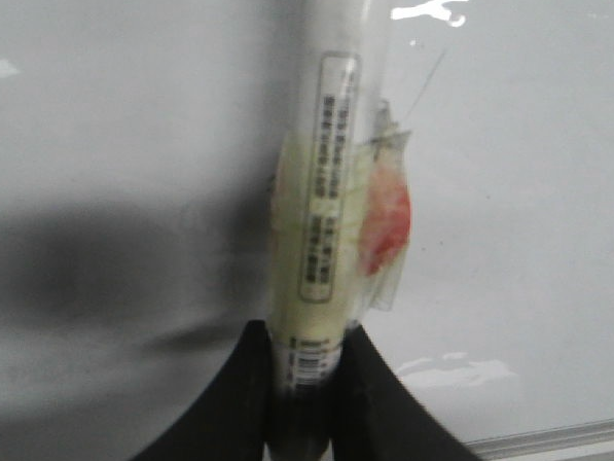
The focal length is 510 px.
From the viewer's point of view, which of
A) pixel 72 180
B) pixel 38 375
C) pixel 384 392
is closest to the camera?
pixel 384 392

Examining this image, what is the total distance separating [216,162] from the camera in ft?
0.382

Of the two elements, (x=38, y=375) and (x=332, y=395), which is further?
(x=38, y=375)

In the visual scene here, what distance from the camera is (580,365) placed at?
0.161m

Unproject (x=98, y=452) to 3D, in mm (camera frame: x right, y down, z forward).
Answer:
(-62, 66, 155)

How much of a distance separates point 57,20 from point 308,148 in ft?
0.186

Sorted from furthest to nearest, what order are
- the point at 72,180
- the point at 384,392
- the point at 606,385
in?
the point at 606,385 > the point at 72,180 > the point at 384,392

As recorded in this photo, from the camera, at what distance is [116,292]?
130 millimetres

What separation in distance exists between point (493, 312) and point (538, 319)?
0.58 inches

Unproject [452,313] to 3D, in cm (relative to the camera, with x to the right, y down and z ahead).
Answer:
(4.1, 2.3, 14.6)

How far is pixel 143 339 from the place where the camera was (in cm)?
13.8

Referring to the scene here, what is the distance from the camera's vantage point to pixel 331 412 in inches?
4.15

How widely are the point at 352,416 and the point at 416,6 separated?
8.1cm

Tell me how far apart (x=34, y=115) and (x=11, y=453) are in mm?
102

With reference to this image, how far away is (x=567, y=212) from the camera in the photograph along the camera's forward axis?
0.133m

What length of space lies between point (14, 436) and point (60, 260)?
0.203 ft

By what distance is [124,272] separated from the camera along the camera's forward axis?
0.418 feet

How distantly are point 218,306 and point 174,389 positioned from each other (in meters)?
0.031

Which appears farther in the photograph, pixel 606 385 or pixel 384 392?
pixel 606 385

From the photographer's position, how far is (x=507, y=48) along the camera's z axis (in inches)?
4.38

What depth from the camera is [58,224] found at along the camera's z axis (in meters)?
0.120

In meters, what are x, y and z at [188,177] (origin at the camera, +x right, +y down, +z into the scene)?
(-0.028, -0.012, 0.118)

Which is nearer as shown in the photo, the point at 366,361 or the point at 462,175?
the point at 366,361
